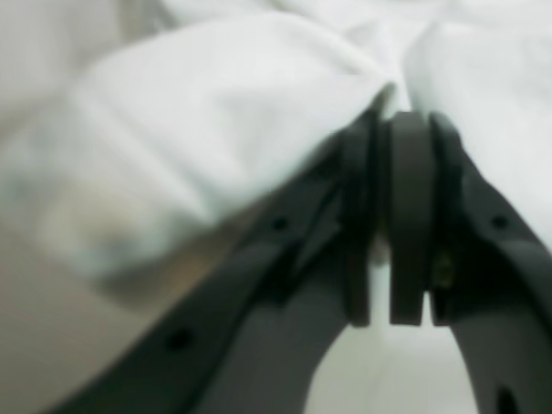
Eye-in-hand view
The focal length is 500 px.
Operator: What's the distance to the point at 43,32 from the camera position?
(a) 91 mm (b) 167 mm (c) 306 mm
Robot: b
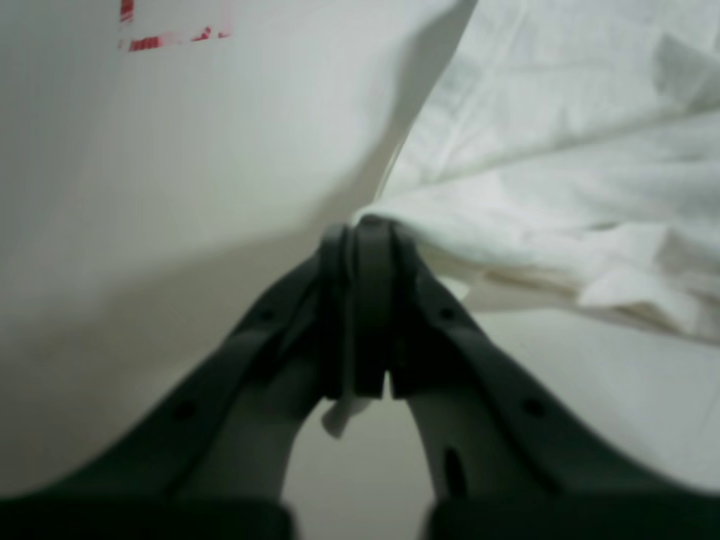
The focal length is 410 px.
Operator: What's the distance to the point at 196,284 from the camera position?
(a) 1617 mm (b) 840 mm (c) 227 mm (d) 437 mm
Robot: c
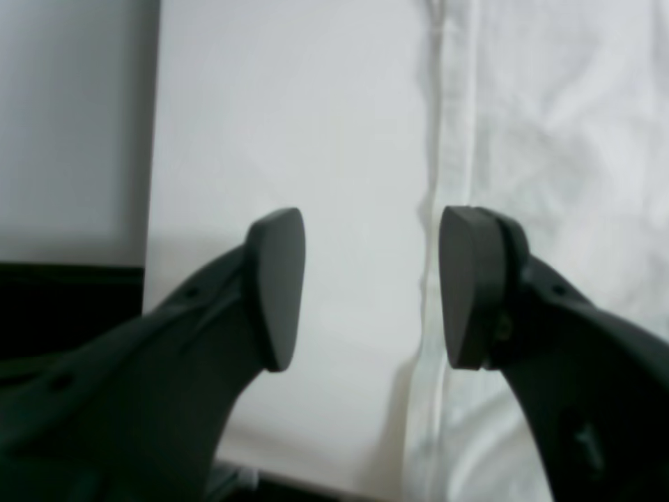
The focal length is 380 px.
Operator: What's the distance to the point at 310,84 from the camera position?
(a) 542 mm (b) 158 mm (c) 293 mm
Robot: c
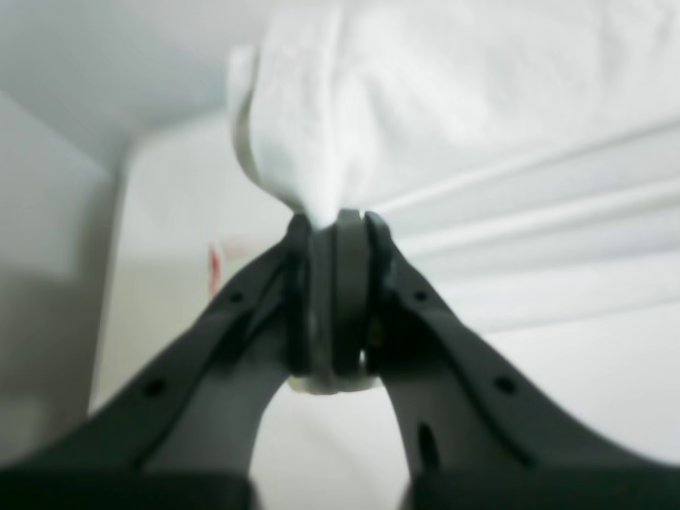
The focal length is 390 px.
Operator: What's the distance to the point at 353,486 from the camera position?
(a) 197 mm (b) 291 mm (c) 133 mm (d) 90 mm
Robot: b
